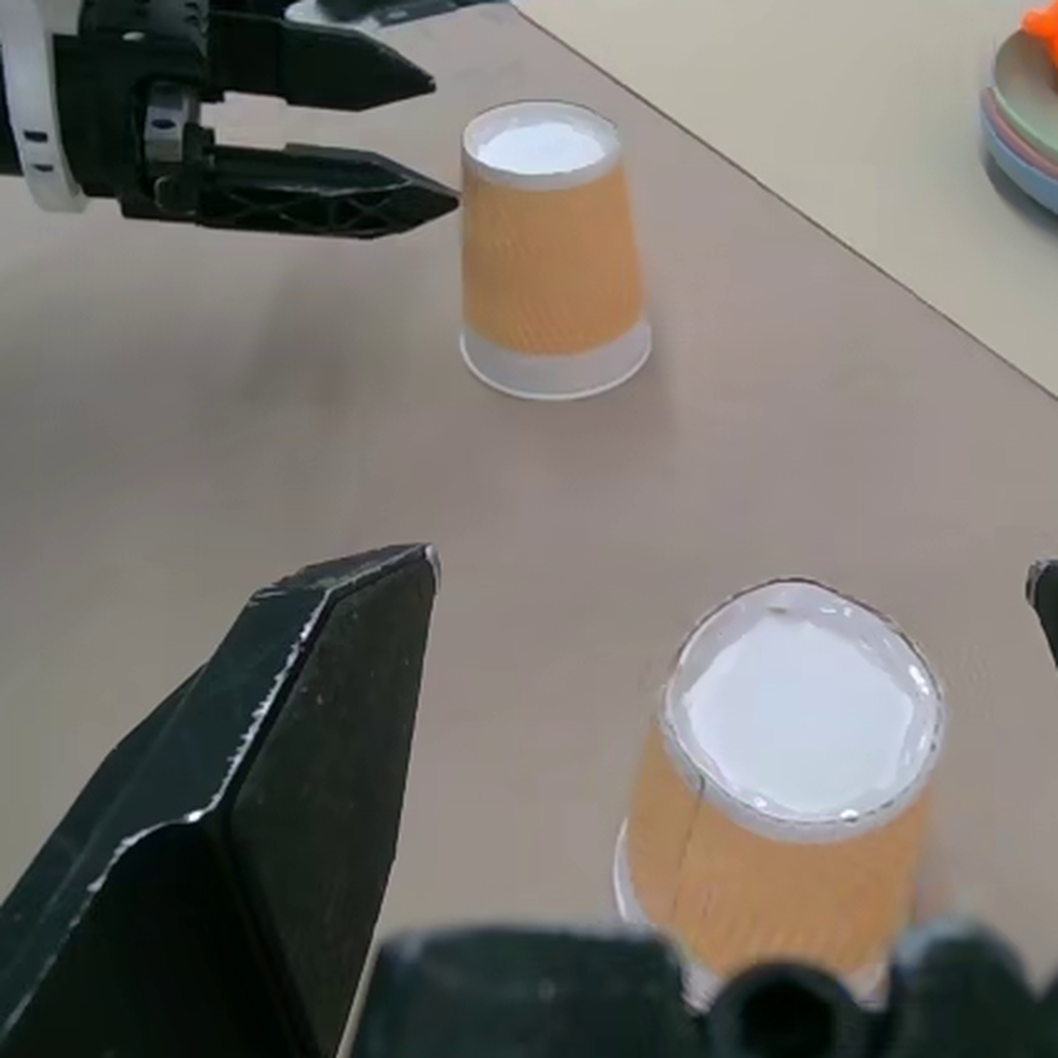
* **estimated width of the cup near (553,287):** 6.1 cm
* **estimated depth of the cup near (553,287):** 34.4 cm
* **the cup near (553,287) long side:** 10.2 cm
